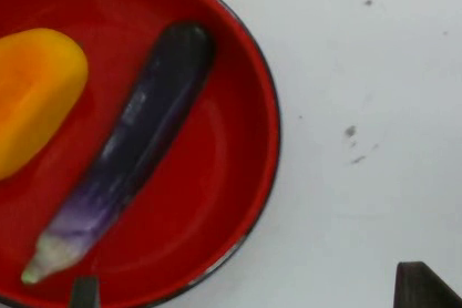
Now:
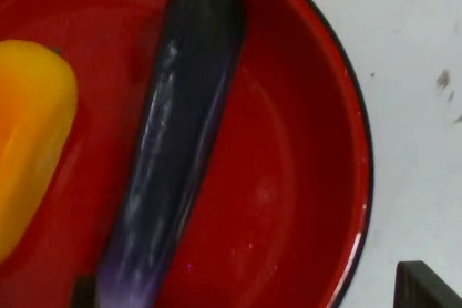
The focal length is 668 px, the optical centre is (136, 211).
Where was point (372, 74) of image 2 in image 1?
[300, 116]
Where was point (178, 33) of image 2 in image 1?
[164, 51]
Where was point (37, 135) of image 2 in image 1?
[51, 92]
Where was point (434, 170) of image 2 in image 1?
[328, 191]
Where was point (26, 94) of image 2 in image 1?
[50, 64]
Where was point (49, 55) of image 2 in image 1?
[73, 45]
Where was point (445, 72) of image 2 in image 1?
[353, 127]
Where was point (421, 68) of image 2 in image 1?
[336, 121]
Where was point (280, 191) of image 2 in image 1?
[214, 180]
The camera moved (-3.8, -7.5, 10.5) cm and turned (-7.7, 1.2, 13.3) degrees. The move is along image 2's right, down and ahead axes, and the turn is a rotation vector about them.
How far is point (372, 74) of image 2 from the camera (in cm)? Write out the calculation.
Match in image 1: (300, 116)
Lens distortion: small
Without the rotation = (300, 116) rotated by (7.7, -1.2, -13.3) degrees = (253, -12)
Shift in x = 253 − 372 = -119 px
Pixels from centre = 253 − 136 = 117 px
Depth = (focal length × move right − pixels from centre × move ahead) / shift = (668 × (-3.8) − 117 × 10.5) / (-119) = (-2538.4 − 1228.5) / (-119) = -3766.9 / (-119) = 31.7 cm
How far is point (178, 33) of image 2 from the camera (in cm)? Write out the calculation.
Match in image 1: (164, 51)
Lens distortion: small
Without the rotation = (164, 51) rotated by (7.7, -1.2, -13.3) degrees = (101, -48)
Shift in y = -48 − 33 = -81 px
Pixels from centre = -48 − 211 = -259 px
Depth = (focal length × move down − pixels from centre × move ahead) / shift = (668 × (-7.5) − (-259) × 10.5) / (-81) = (-5010 − (-2719.5)) / (-81) = -2290.5 / (-81) = 28.3 cm
